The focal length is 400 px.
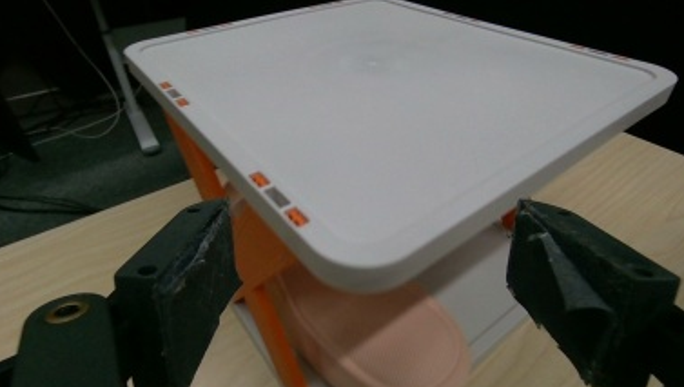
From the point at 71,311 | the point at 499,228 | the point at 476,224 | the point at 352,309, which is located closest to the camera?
the point at 71,311

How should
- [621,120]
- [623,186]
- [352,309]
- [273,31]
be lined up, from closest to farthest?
[621,120], [352,309], [273,31], [623,186]

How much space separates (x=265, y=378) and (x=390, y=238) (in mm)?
190

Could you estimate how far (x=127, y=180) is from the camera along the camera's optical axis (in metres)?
1.50

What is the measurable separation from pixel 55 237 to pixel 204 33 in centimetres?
24.5

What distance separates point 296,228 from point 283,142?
0.173ft

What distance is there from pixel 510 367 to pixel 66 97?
2.18 m

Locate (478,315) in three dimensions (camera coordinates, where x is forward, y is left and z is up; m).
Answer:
(0.286, -0.100, -0.089)

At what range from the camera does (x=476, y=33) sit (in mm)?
275

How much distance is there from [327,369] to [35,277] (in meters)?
0.27

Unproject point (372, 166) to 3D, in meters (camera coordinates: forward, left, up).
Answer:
(0.154, -0.012, 0.010)

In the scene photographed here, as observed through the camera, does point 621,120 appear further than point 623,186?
No

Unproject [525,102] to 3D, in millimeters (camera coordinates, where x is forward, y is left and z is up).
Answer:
(192, -89, 44)

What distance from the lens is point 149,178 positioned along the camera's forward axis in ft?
4.95

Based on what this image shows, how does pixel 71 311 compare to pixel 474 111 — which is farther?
pixel 474 111

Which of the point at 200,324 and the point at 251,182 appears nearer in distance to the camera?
the point at 200,324

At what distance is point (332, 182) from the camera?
0.15m

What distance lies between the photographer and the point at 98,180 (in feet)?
4.94

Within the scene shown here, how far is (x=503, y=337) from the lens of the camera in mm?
276

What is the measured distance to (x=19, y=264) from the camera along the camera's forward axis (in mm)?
342

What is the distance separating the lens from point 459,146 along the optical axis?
0.16 meters

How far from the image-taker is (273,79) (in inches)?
8.73
